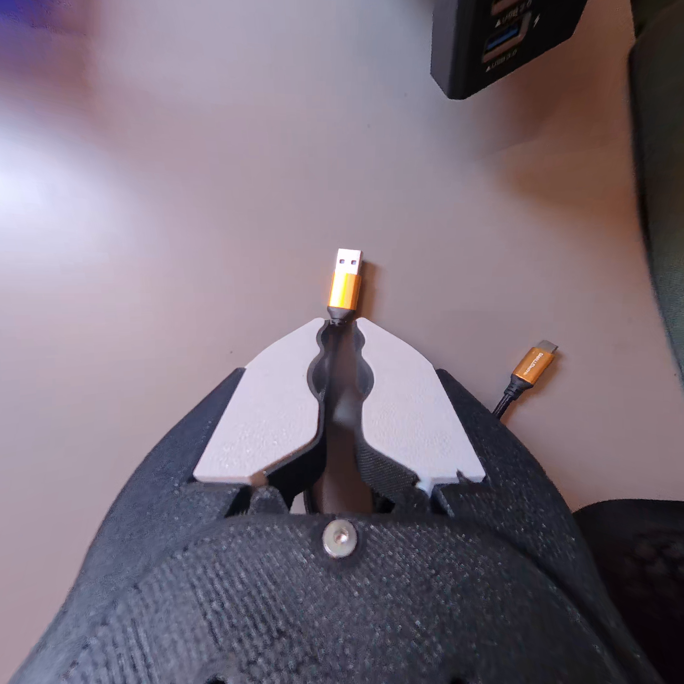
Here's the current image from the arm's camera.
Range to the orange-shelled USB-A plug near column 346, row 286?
13.7 centimeters
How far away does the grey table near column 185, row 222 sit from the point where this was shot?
13.6 centimeters
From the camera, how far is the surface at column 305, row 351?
10.3 centimeters
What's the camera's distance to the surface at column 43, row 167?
12.6 centimeters
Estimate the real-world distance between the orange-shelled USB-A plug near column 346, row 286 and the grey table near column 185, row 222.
8.2 centimeters
